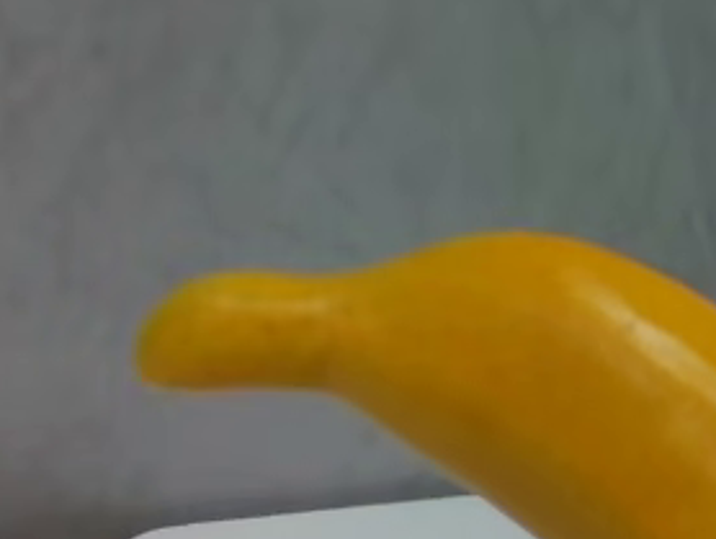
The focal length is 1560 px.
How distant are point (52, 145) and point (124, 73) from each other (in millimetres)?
36

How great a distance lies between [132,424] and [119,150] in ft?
0.402

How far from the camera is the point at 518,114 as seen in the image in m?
0.694

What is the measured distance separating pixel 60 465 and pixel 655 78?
32.0 cm

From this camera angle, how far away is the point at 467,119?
0.678 meters

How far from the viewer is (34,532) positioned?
649mm

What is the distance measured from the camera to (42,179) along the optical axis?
57.9 centimetres

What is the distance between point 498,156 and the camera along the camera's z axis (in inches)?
27.49

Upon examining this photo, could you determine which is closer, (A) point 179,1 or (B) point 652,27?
(A) point 179,1

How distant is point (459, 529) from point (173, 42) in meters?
0.287

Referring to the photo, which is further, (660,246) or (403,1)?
(660,246)

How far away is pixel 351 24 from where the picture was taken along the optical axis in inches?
24.50

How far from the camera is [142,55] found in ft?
1.897

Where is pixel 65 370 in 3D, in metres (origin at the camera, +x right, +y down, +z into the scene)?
(-0.111, 0.038, 0.621)

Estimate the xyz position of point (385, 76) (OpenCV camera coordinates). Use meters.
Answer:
(0.011, -0.080, 0.643)

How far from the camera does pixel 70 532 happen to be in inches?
25.94

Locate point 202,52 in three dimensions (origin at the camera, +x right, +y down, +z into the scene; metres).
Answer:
(-0.058, -0.081, 0.591)

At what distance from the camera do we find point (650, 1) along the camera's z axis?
0.708 m

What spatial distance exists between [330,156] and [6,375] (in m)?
0.152

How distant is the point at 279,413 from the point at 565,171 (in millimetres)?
173
